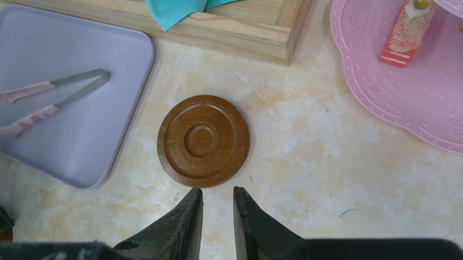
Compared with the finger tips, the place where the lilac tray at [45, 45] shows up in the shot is higher.
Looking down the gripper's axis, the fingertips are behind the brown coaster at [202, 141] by 137 mm.
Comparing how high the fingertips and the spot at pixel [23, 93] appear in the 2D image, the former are lower.
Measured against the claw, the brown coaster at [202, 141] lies left.
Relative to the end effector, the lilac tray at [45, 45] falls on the left.
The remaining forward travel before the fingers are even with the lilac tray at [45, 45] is 314 mm.
